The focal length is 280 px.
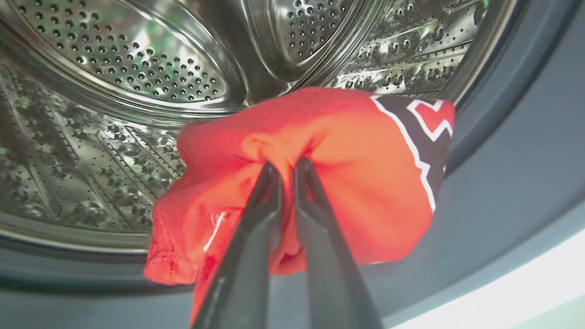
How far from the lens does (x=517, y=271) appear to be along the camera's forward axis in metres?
0.134

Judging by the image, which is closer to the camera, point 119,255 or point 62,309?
point 62,309

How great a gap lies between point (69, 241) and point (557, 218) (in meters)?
0.264

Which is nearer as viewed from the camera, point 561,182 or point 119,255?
point 561,182

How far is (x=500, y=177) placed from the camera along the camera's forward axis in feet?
0.482

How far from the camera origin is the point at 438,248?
0.163 m

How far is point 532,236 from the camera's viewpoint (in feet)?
0.421

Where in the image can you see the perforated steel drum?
[103,56]

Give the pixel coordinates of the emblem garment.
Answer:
(330, 140)

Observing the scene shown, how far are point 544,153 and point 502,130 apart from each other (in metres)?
0.026

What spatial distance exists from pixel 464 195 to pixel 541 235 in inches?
1.66

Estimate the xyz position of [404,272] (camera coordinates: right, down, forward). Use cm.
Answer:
(6.7, 6.5, 16.9)

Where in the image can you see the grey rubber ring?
[528,191]

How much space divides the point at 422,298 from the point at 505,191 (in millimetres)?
73

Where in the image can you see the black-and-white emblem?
(431, 134)

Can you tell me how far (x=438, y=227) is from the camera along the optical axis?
16.8 centimetres

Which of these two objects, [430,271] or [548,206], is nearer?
[548,206]

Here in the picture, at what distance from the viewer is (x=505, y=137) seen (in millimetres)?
148

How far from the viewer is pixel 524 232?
0.430ft

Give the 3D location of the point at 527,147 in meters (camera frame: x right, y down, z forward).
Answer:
(0.118, -0.008, 0.136)

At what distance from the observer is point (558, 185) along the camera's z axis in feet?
0.397
